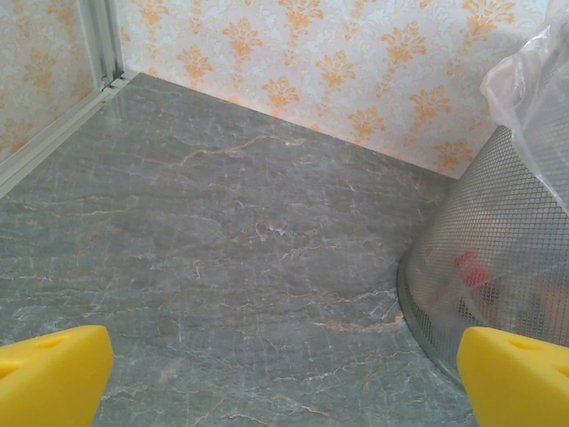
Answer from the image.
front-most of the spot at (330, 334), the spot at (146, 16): the spot at (330, 334)
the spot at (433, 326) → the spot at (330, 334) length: 4 in
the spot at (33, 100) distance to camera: 19 in
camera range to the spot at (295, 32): 19 in
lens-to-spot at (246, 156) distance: 19 in
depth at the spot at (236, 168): 19 in
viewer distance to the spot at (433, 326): 13 in
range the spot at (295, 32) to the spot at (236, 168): 8 in
